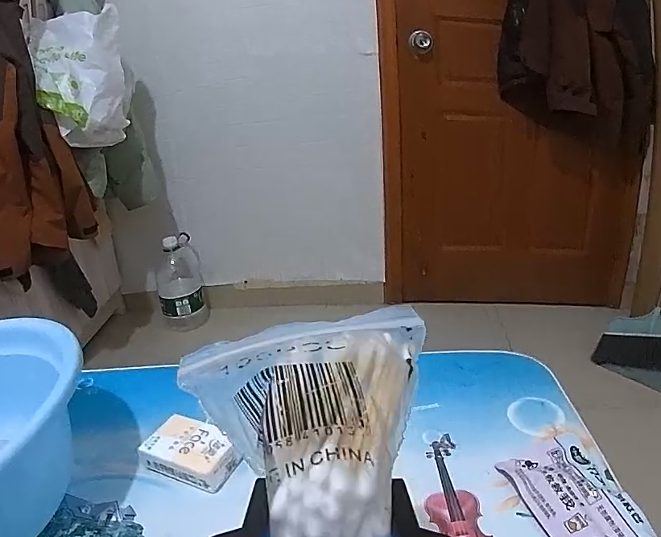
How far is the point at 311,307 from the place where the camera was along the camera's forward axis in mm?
1767

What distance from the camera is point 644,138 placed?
4.419 feet

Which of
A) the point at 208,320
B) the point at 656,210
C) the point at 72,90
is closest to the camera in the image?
the point at 72,90

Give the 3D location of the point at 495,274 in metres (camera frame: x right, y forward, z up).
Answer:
(0.583, 1.679, -0.007)

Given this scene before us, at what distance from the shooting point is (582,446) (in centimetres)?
31.5

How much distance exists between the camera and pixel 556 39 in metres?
1.171

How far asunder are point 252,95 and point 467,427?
1.400 m

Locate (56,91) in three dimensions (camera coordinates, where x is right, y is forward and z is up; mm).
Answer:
(-648, 1008, 460)

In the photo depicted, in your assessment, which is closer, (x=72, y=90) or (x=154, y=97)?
(x=72, y=90)

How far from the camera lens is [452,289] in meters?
1.720

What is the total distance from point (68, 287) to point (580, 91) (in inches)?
62.62

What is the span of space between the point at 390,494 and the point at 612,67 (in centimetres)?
148.5

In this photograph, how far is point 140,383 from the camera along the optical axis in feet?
1.437

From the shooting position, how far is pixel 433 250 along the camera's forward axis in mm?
1670

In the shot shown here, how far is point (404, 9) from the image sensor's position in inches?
53.87

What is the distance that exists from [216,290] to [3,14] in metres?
1.223

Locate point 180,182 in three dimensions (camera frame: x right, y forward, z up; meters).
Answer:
(-0.516, 1.652, 0.314)

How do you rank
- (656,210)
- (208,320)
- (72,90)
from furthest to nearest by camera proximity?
1. (208,320)
2. (656,210)
3. (72,90)

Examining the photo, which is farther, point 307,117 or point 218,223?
point 218,223

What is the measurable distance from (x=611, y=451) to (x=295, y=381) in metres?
1.203

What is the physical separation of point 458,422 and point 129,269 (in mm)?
1686

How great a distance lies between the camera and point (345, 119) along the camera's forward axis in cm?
153.7
